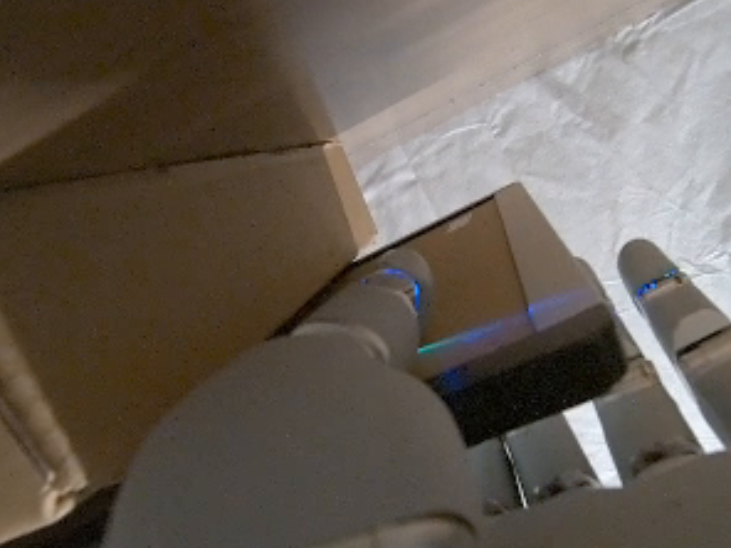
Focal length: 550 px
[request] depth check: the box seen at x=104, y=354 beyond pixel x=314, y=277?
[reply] no
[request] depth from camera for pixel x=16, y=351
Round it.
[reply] Depth: 12 centimeters.
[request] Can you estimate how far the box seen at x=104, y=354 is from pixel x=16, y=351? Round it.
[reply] approx 2 centimeters
